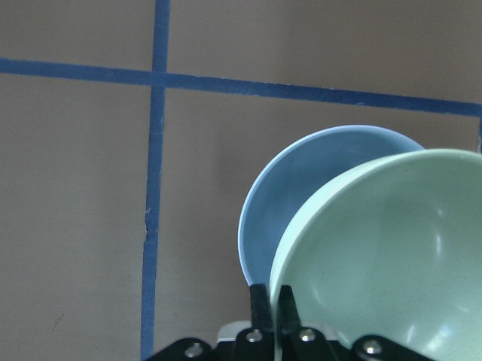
Q1. Distance from the jaw tips to the blue bowl at 301,192 along the approach axis?
A1. That'd be 9 centimeters.

Q2. how much to move the arm left or right and up or down so it lines up with the green bowl at 384,256
A2. You'd go 6 centimeters to the right and 1 centimeter up.

Q3. how much do we translate the arm in the plane at right angles to the fingers to target the blue bowl at 301,192
A3. 3 centimeters to the right and 4 centimeters up should do it.

Q4. What's the camera's distance to the green bowl at 384,256?
A4. Somewhere near 19 centimeters.

